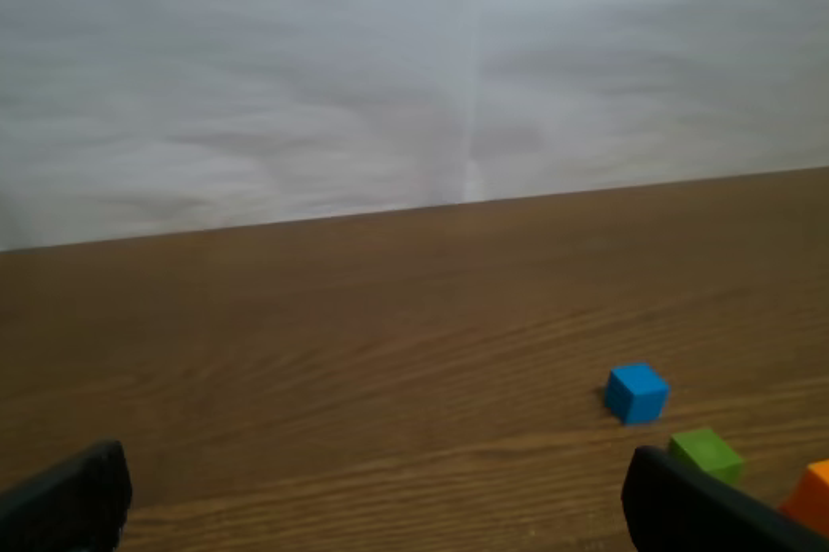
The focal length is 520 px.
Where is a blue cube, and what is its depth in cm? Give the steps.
Pixel: (637, 392)
Edge pixels: (638, 363), (638, 423)
Span in the image = 423 - 363 = 60 px
Actual span: about 3.9 cm
Depth = focal length * actual span / span in the image = 520 * 3.9 / 60 = 33.8 cm
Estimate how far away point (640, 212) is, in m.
0.643
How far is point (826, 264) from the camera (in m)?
0.515
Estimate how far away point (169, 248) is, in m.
0.584
